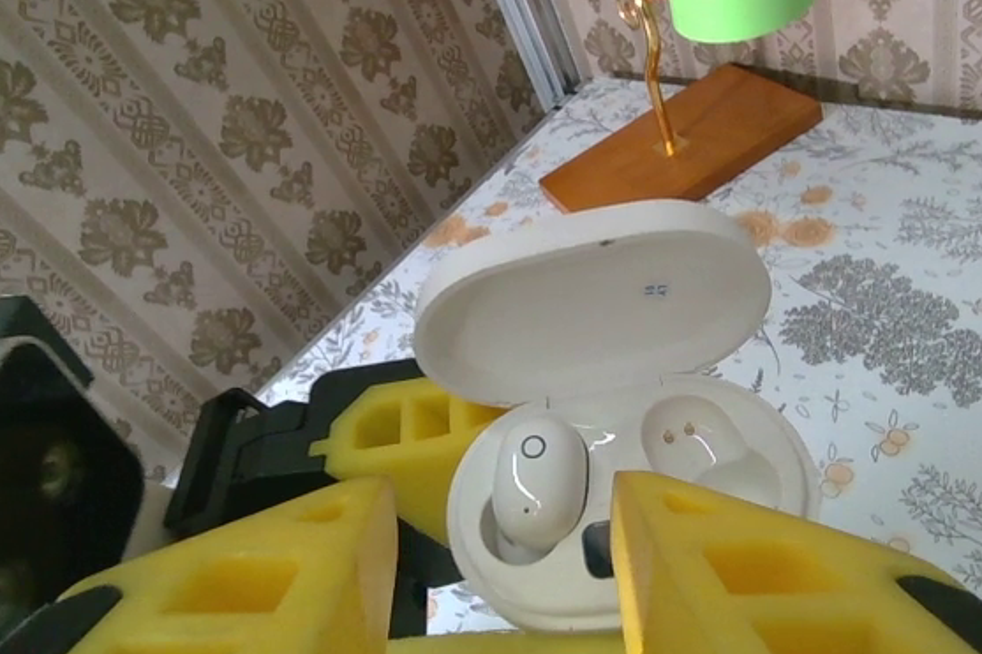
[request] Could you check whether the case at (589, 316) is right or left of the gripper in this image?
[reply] right
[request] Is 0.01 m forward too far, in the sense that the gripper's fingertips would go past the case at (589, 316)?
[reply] no
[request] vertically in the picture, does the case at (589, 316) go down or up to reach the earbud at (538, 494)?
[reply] down
